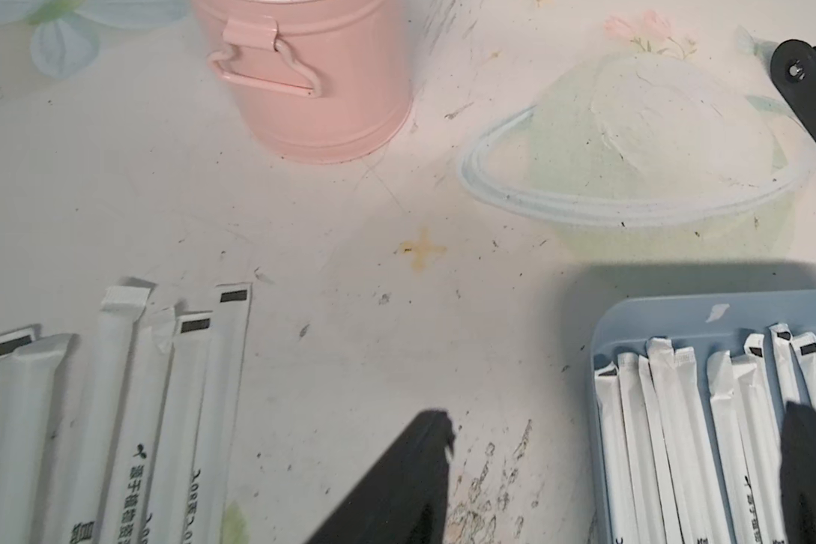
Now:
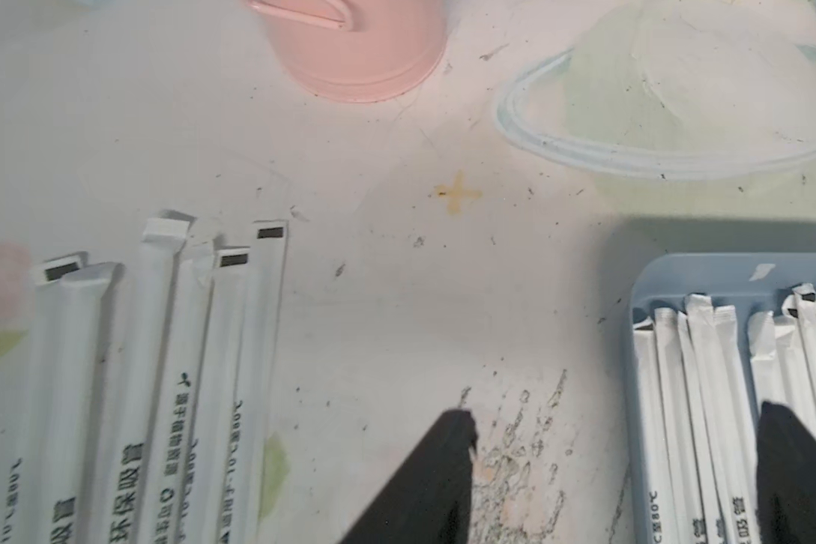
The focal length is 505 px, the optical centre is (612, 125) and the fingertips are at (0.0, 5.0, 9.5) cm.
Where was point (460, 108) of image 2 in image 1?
[425, 165]
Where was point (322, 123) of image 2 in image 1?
[288, 185]
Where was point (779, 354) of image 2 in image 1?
[741, 392]
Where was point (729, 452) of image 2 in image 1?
[693, 493]
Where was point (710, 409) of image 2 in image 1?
[673, 451]
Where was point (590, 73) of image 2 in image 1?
[552, 127]
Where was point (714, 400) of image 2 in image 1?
[677, 441]
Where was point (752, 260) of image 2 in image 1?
[708, 301]
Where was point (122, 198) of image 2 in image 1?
[83, 267]
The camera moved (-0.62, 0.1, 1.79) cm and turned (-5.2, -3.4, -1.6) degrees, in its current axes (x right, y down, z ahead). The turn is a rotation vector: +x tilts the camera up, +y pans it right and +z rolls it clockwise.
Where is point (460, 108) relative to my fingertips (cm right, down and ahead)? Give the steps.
Match in image 1: (425, 165)
Lens distortion: small
With the camera's turn undone = (425, 165) rotated by (5.2, 3.4, 1.6) degrees = (458, 114)
Disparity in y = 114 - 108 = 6 px, too small to triangulate
Estimated depth ≈ 29.2 cm
Right of the camera = (x - centre x) · depth / focal length = (460 - 612) · 29.2 / 505 = -8.8 cm
Down from the camera = (y - centre y) · depth / focal length = (108 - 125) · 29.2 / 505 = -1.0 cm
Offset = (right, down, depth) - fingertips = (-8.8, -1.0, 29.2) - (0.0, 5.0, 9.5) = (-8.8, -6.0, 19.7) cm
Between the fingers? no
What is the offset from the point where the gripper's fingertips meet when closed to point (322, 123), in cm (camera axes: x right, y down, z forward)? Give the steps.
Match in image 1: (288, 185)
Lens distortion: small
With the camera's turn undone = (288, 185) rotated by (5.2, 3.4, 1.6) degrees = (330, 129)
Disparity in x = 330 - 322 = 8 px, too small to triangulate
Estimated depth ≈ 26.9 cm
Right of the camera = (x - centre x) · depth / focal length = (322 - 612) · 26.9 / 505 = -15.4 cm
Down from the camera = (y - centre y) · depth / focal length = (123 - 125) · 26.9 / 505 = -0.1 cm
Offset = (right, down, depth) - fingertips = (-15.4, -0.1, 26.9) - (0.0, 5.0, 9.5) = (-15.4, -5.1, 17.4) cm
Between the fingers? no
